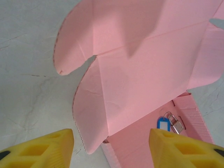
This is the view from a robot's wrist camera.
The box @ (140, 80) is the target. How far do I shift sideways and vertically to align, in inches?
1.1 inches right, 0.6 inches up
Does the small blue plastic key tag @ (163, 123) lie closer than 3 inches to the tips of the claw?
no
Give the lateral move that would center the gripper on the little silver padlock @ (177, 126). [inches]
4.5 inches right
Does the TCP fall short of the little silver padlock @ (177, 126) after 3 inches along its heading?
yes
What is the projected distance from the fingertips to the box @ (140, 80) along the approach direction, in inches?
about 2.2 inches
